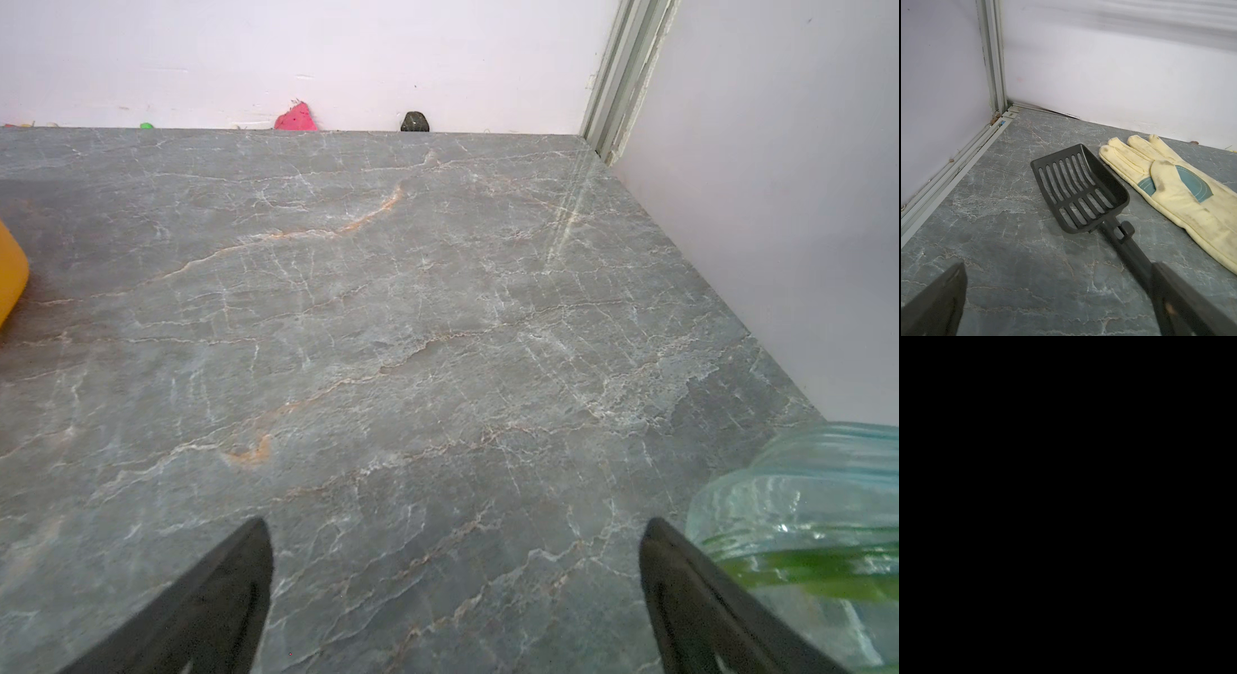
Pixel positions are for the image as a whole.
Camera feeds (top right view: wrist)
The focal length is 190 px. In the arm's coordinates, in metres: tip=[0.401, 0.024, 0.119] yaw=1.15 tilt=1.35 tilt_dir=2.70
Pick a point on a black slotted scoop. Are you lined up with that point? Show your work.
Black slotted scoop: pixel (1078, 189)
Spot straight below the gripper: (1045, 330)
Offset right in the image ≈ 0.043 m
Offset up in the image ≈ 0.151 m
Image right, in the arm's axes = (cos(yaw), sin(yaw)) = (cos(1.15), sin(1.15)) = (0.408, 0.913)
Image up, in the arm's axes = (-sin(yaw), cos(yaw)) = (-0.913, 0.408)
Move = offset right × image right + offset up × image up = 0.043 × (0.408, 0.913) + 0.151 × (-0.913, 0.408) = (-0.120, 0.101) m
Target = tip + move = (0.401, 0.024) + (-0.120, 0.101) = (0.281, 0.125) m
Distance to move = √((-0.120)² + 0.101²) = 0.157 m
Lined up (within 0.02 m)? 0.157 ≥ 0.02, so no
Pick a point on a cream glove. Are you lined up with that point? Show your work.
Cream glove: pixel (1191, 203)
Spot straight below the gripper: (1045, 330)
Offset right in the image ≈ 0.192 m
Offset up in the image ≈ 0.123 m
Image right, in the arm's axes = (cos(yaw), sin(yaw)) = (cos(1.15), sin(1.15)) = (0.408, 0.913)
Image up, in the arm's axes = (-sin(yaw), cos(yaw)) = (-0.913, 0.408)
Move = offset right × image right + offset up × image up = 0.192 × (0.408, 0.913) + 0.123 × (-0.913, 0.408) = (-0.034, 0.225) m
Target = tip + move = (0.401, 0.024) + (-0.034, 0.225) = (0.367, 0.249) m
Distance to move = √((-0.034)² + 0.225²) = 0.228 m
Lined up (within 0.02 m)? 0.228 ≥ 0.02, so no
